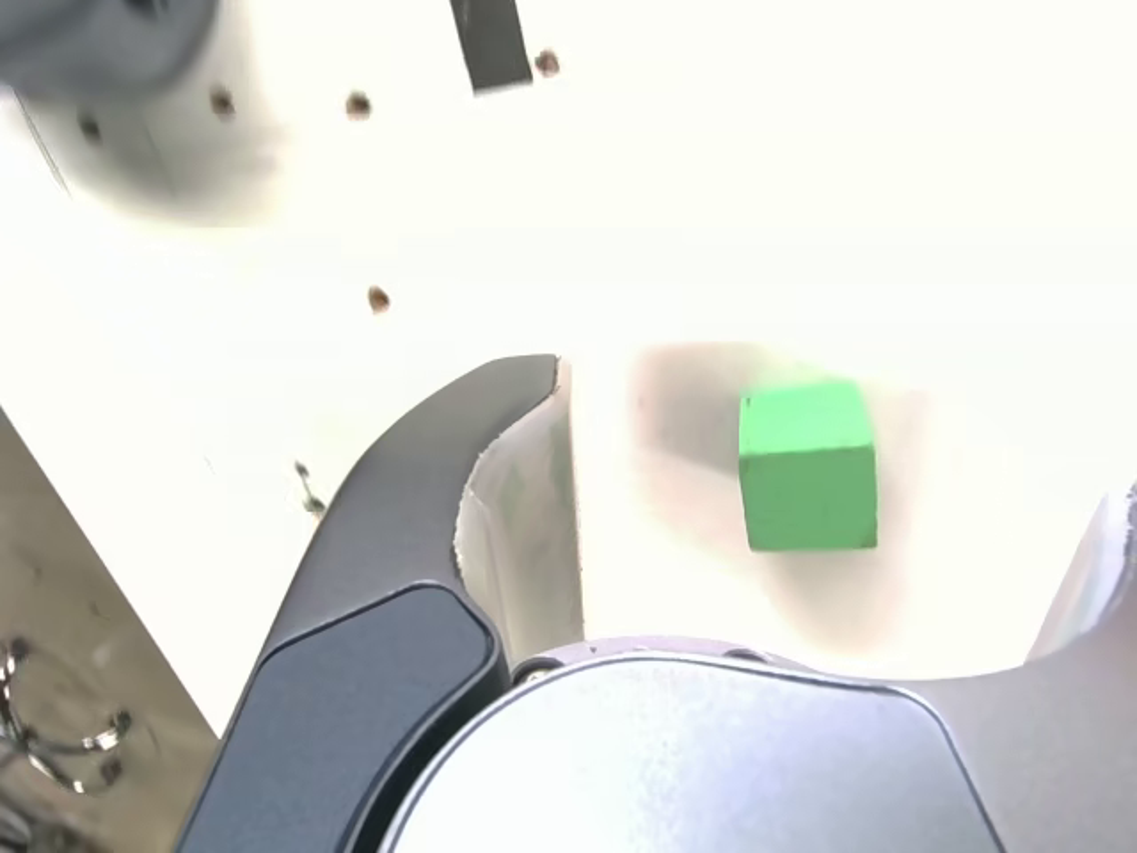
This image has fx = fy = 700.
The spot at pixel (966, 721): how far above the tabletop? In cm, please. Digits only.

18.4

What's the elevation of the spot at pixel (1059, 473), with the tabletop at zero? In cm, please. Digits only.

0.0

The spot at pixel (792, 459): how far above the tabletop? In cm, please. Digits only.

4.3

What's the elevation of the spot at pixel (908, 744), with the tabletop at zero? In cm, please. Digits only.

18.7

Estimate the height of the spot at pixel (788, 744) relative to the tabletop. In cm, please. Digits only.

18.8

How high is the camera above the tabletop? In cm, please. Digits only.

22.4

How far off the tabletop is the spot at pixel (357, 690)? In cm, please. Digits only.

18.7

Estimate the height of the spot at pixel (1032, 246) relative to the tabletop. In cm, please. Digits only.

0.0

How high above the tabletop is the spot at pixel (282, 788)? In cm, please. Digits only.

19.7

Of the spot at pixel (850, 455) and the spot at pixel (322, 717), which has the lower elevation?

spot at pixel (850, 455)

